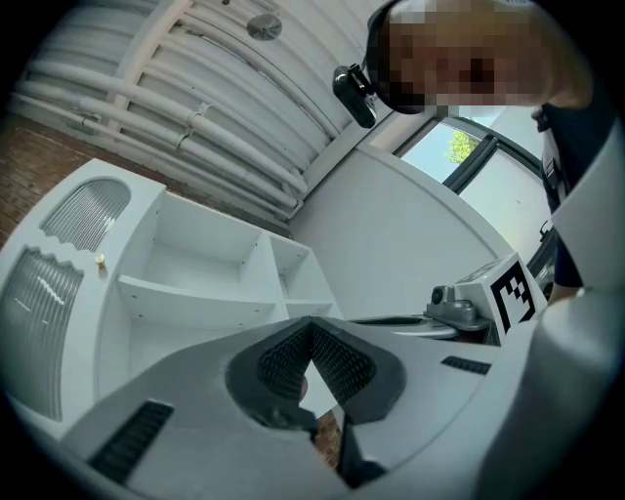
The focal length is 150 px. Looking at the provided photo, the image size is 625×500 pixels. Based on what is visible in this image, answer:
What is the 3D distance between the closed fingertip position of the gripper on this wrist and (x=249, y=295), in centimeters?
51.1

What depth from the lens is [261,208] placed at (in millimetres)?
1325

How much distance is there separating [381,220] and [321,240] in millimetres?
513

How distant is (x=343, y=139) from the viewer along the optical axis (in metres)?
1.25

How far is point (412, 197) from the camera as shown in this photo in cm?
82.3

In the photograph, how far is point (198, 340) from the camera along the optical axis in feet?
1.19

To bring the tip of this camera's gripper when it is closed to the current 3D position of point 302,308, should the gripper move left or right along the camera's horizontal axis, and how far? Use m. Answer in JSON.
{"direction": "left", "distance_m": 0.045}

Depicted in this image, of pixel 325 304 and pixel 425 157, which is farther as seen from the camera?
pixel 425 157

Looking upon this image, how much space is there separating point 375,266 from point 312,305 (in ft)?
1.75

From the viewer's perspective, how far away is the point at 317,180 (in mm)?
1433

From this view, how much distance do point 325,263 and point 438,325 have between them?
3.447 feet

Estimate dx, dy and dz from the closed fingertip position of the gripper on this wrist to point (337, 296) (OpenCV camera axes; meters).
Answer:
(0.166, 0.285, 0.889)

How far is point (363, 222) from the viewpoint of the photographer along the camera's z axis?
3.376 feet

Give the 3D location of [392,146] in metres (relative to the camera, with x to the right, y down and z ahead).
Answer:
(0.851, -1.086, 1.288)

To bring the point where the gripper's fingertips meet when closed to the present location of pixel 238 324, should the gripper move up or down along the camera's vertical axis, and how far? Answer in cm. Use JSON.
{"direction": "down", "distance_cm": 21.5}

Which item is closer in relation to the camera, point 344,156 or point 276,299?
point 276,299

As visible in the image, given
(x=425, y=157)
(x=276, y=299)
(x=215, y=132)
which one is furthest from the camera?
(x=425, y=157)

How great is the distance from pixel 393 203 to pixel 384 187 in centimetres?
16.9

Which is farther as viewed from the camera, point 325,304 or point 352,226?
point 352,226

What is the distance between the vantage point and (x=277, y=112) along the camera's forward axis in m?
1.01

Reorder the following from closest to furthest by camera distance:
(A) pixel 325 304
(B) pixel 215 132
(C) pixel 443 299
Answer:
(C) pixel 443 299
(A) pixel 325 304
(B) pixel 215 132

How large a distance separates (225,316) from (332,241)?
0.93 m

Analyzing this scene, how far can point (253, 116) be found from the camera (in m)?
0.96

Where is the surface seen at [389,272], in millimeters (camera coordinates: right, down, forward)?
(454, 147, 813)

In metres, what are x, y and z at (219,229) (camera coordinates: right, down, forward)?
(-0.363, -0.071, 0.519)

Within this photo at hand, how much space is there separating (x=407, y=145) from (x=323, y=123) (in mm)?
941

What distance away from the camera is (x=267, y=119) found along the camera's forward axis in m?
1.02
